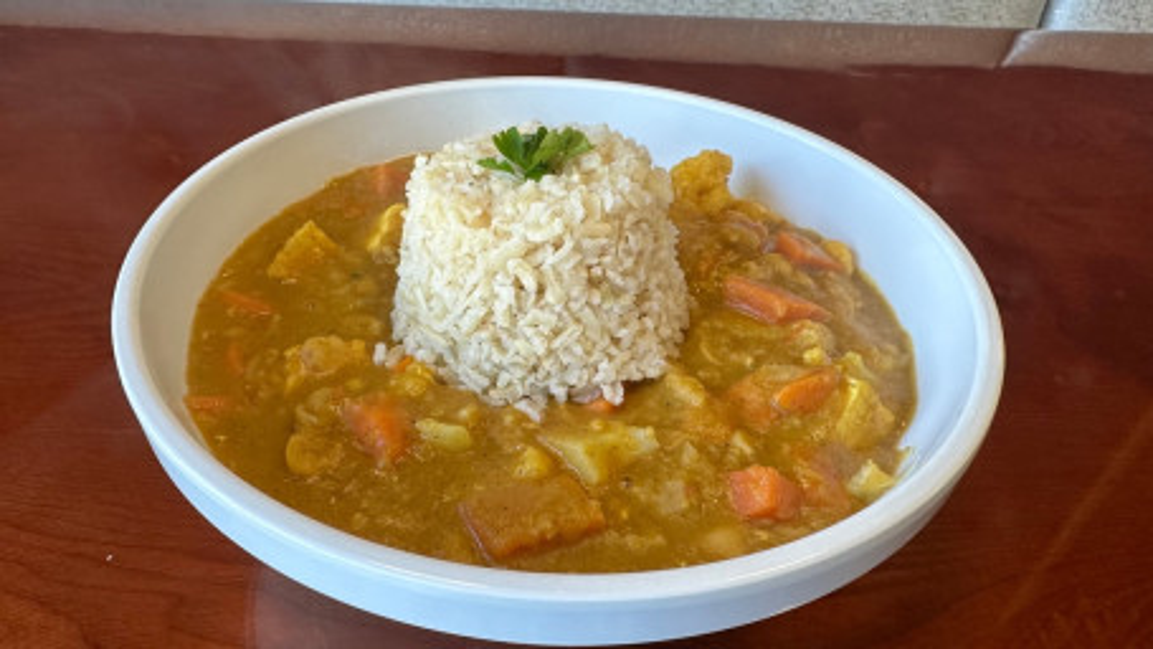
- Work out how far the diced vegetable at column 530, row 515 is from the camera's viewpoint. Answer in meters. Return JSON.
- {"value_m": 0.406}
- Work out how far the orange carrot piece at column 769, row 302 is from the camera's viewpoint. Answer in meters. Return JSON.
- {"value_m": 0.483}
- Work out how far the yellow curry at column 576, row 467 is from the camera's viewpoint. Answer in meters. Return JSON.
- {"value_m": 0.429}
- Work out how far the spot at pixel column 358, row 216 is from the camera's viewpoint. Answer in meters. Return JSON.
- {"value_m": 0.519}
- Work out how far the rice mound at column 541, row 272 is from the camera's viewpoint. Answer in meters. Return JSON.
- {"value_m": 0.459}
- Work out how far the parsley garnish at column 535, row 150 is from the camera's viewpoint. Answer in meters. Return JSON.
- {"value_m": 0.469}
